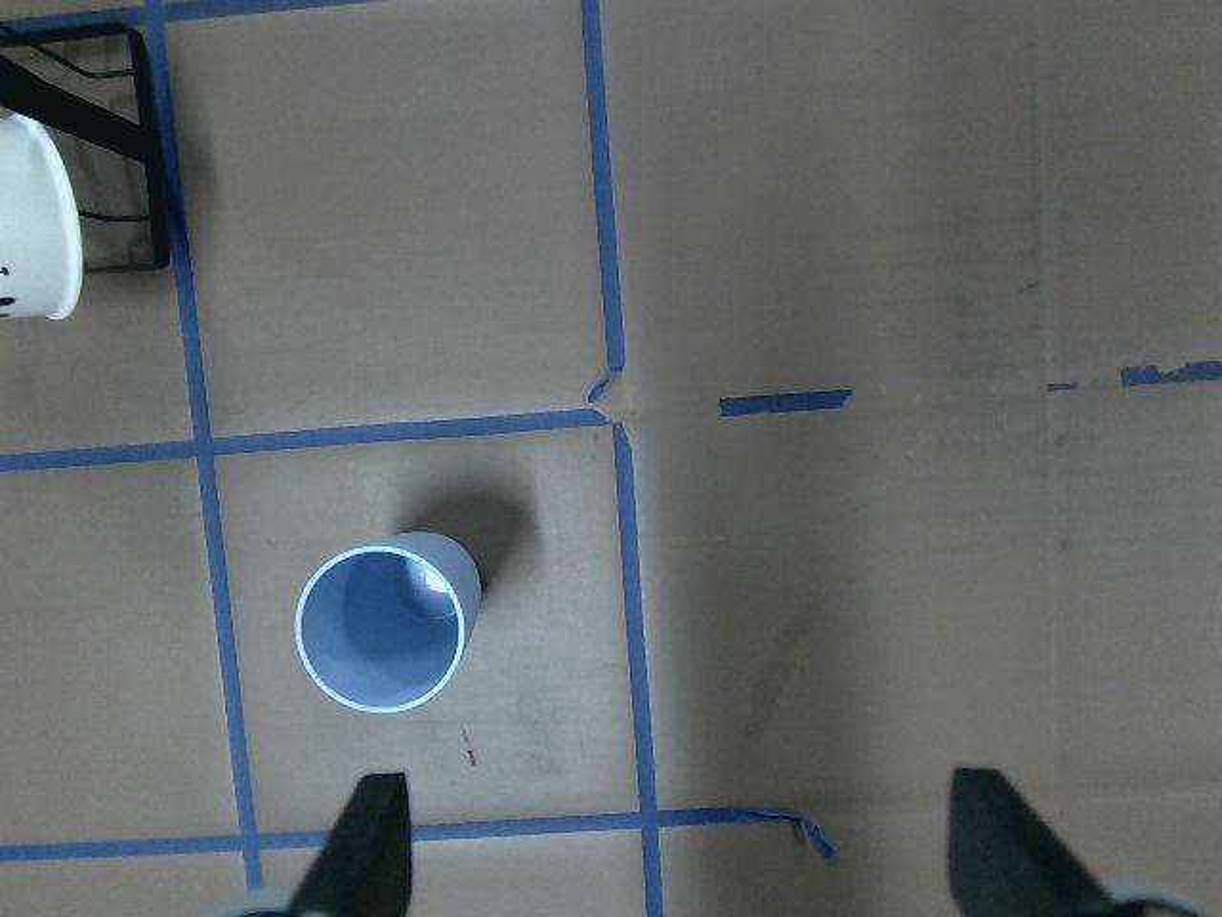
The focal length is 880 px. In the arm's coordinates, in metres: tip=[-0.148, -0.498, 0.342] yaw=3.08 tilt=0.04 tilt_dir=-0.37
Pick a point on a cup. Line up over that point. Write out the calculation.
Cup: at (388, 610)
Spot straight below the gripper: (659, 505)
Error right in the picture: about -0.153 m
Error up in the picture: about -0.057 m
Picture right, in the arm's axes = (cos(yaw), sin(yaw)) = (cos(3.08), sin(3.08)) = (-0.998, 0.062)
Picture up, in the arm's axes = (-sin(yaw), cos(yaw)) = (-0.062, -0.998)
Move = error right * picture right + error up * picture up = -0.153 * (-0.998, 0.062) + (-0.057) * (-0.062, -0.998) = (0.156, 0.047) m
New position = tip + move = (-0.148, -0.498) + (0.156, 0.047) = (0.008, -0.451) m
Length of the move = sqrt(0.156^2 + 0.047^2) = 0.163 m
Lined up already (within 0.02 m)? 0.163 >= 0.02, so no
